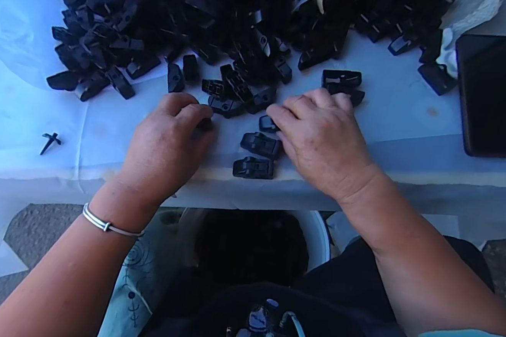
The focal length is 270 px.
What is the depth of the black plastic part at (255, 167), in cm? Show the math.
Opposite edges: (233, 166), (274, 169)
Actual span: about 5.0 cm
Span in pixels = sqrt((274 - 233)^2 + (169 - 166)^2) = 41 px
Distance from the camera = focal length * actual span / span in pixels = 270 * 5.0 / 41 = 32.9 cm
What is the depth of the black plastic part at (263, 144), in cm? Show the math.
Opposite edges: (242, 137), (280, 152)
Actual span: about 5.1 cm
Span in pixels = sqrt((280 - 242)^2 + (152 - 137)^2) = 41 px
Distance from the camera = focal length * actual span / span in pixels = 270 * 5.1 / 41 = 33.6 cm
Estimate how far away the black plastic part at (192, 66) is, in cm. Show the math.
Opposite edges: (189, 54), (191, 82)
Actual span: about 3.8 cm
Span in pixels = sqrt((191 - 189)^2 + (82 - 54)^2) = 28 px
Distance from the camera = focal length * actual span / span in pixels = 270 * 3.8 / 28 = 36.6 cm
